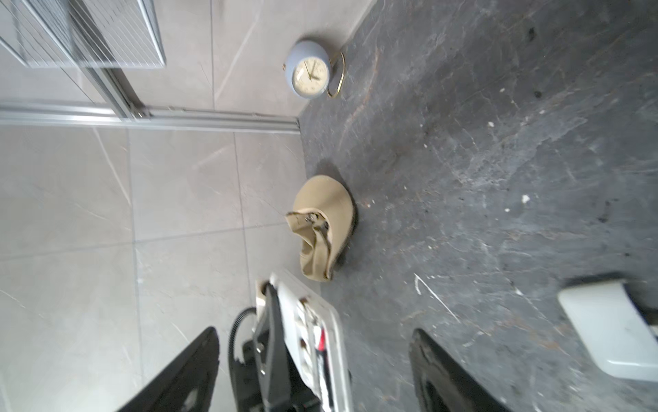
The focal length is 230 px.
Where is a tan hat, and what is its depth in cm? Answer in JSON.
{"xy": [320, 219], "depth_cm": 52.6}
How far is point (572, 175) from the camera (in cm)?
16.8
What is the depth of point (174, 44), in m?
0.403
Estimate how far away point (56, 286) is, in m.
0.486
